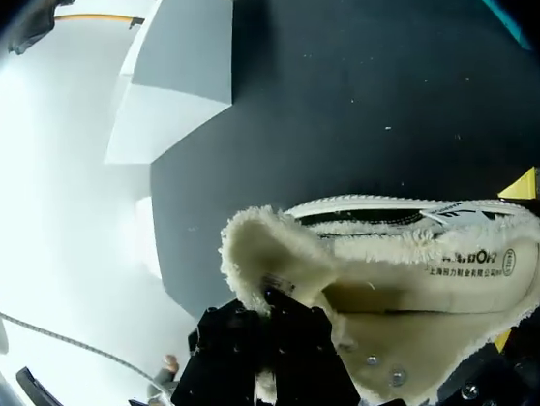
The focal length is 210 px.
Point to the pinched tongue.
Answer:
[266, 257]

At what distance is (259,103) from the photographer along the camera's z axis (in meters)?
0.223

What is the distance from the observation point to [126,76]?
0.412 metres

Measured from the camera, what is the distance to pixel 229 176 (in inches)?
10.35

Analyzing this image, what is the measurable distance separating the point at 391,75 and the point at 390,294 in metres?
0.172

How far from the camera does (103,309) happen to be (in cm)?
86.0

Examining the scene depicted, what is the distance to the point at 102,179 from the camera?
961 millimetres

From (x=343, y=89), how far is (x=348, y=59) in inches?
1.39

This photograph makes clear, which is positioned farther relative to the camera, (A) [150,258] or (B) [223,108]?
(A) [150,258]

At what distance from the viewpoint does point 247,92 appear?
0.235 metres

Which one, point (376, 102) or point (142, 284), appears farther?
point (142, 284)

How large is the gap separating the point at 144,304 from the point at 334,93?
5.152 ft

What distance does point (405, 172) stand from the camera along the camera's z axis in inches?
5.15

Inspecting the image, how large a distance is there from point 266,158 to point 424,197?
16.1 centimetres

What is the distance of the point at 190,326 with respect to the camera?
139.9 centimetres

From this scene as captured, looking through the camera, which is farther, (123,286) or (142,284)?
(142,284)

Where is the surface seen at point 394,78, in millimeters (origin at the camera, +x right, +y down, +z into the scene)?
(104, -106, 125)

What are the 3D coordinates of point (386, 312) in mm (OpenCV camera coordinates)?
(83, 75, 111)
